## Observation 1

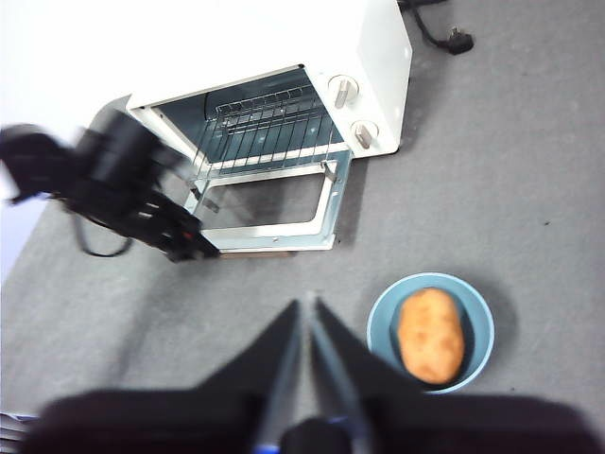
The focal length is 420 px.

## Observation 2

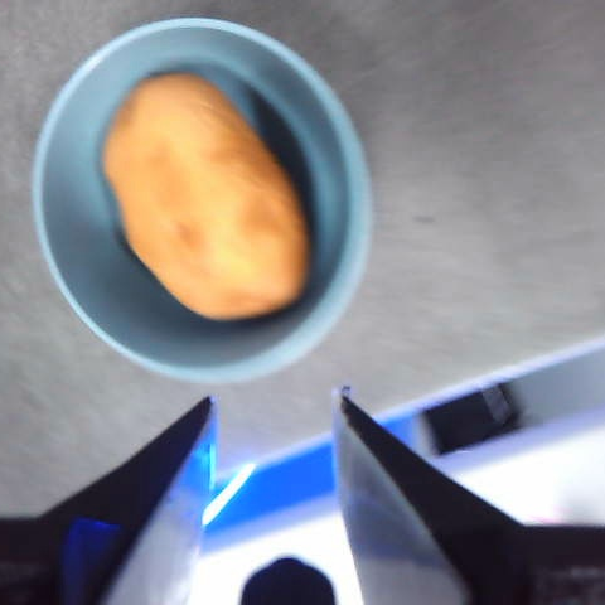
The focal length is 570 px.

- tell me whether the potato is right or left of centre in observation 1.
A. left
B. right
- B
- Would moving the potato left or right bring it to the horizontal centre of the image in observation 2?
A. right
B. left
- A
